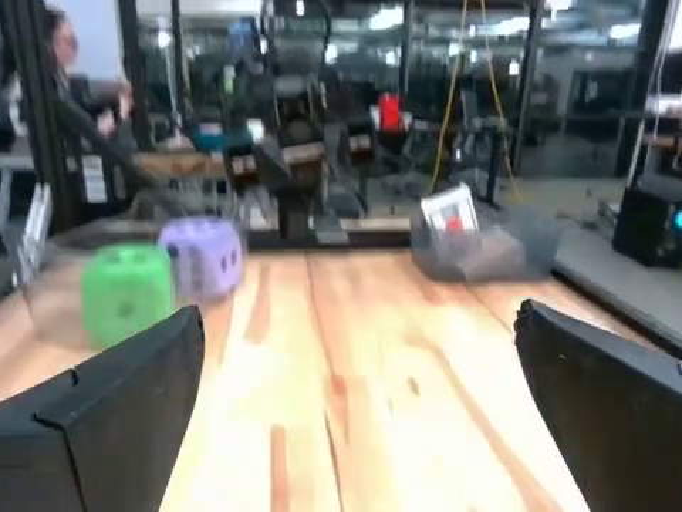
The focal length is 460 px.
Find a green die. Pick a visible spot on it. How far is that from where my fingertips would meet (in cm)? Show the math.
Where the fingertips would meet: at (372, 332), depth ≈ 10.9 cm
Green die: at (128, 285), depth ≈ 44.2 cm
Forward = object depth − fingertip depth = 44.2 − 10.9 = 33.3 cm
Right of the fingertips ≈ -20.0 cm
Down from the fingertips ≈ 1.2 cm
Distance = √(forward² + right² + down²) = √(33.3² + (-20.0)² + 1.2²) = 38.9 cm
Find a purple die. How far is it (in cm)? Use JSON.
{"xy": [198, 239], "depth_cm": 54.6}
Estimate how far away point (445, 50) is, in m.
4.161
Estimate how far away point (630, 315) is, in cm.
53.0
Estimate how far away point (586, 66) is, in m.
4.463
